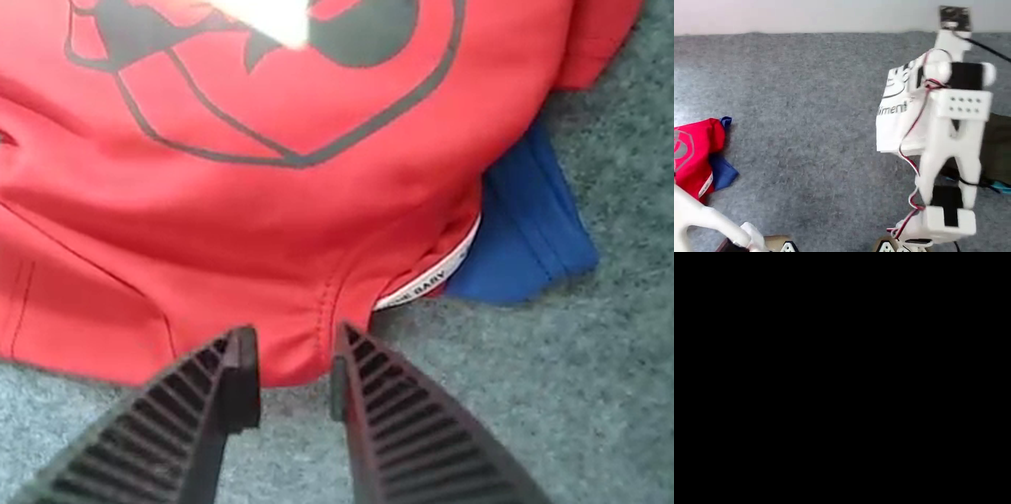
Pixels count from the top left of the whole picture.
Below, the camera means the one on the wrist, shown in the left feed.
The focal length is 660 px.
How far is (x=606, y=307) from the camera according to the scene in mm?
247

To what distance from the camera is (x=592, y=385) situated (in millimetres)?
250

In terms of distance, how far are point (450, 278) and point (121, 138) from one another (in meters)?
0.125

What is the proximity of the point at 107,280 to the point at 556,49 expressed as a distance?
0.544 ft

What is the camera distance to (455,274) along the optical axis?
0.795ft

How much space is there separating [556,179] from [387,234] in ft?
0.235

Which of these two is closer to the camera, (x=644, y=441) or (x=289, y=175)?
(x=289, y=175)

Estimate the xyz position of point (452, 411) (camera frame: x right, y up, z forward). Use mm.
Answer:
(18, -26, 108)

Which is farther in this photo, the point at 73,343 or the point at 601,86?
the point at 73,343

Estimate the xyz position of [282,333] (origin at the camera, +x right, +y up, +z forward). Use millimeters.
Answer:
(-20, -29, 233)

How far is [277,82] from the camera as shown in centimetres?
19.9

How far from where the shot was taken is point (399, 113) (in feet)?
0.656

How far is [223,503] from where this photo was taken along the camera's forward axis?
269mm

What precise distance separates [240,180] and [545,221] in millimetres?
111

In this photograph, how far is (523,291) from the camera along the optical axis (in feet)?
0.796

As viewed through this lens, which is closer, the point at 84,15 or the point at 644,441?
the point at 84,15

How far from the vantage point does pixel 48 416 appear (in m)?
0.275
